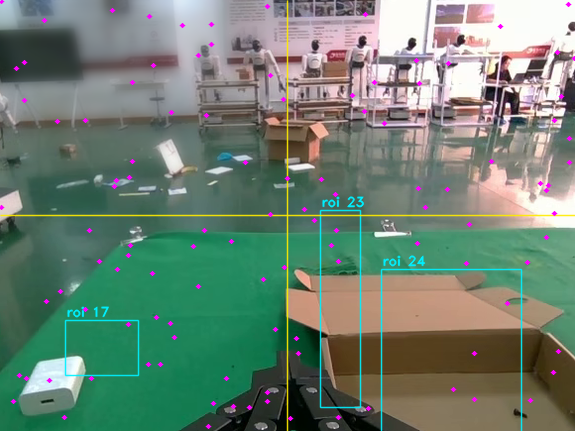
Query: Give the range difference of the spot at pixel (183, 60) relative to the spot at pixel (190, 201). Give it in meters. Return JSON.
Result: {"result_m": 2.41}
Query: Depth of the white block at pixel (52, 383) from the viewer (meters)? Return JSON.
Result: {"result_m": 0.41}
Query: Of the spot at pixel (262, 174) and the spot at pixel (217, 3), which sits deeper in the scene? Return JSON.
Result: {"result": "spot at pixel (217, 3)"}
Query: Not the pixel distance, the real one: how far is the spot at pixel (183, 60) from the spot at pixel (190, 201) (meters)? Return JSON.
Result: {"result_m": 3.25}
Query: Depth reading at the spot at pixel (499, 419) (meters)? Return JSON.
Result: {"result_m": 0.40}
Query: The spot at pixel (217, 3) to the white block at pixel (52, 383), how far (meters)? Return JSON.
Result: {"result_m": 5.81}
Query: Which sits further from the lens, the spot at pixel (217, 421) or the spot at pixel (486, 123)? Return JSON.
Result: {"result": "spot at pixel (486, 123)"}
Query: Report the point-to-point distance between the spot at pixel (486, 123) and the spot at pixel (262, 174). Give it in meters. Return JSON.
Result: {"result_m": 3.51}
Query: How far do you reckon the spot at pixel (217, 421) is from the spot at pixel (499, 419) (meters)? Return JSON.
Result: {"result_m": 0.40}
